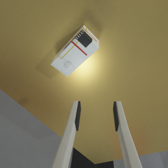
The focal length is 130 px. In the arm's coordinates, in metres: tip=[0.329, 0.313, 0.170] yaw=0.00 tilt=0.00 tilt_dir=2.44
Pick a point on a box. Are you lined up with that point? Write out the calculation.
Box: at (75, 51)
Going straight down, the gripper lands at: (97, 51)
Error right in the image ≈ -0.035 m
Error up in the image ≈ 0.015 m
Image right, in the arm's axes = (cos(yaw), sin(yaw)) = (cos(0.00), sin(0.00)) = (1.000, 0.000)
Image up, in the arm's axes = (-sin(yaw), cos(yaw)) = (0.000, 1.000)
Move = error right · image right + error up · image up = -0.035 · (1.000, 0.000) + 0.015 · (0.000, 1.000) = (-0.035, 0.015) m
Target = tip + move = (0.329, 0.313) + (-0.035, 0.015) = (0.294, 0.328) m
Distance to move = √((-0.035)² + 0.015²) = 0.038 m
Lined up (within 0.02 m)? 0.038 ≥ 0.02, so no
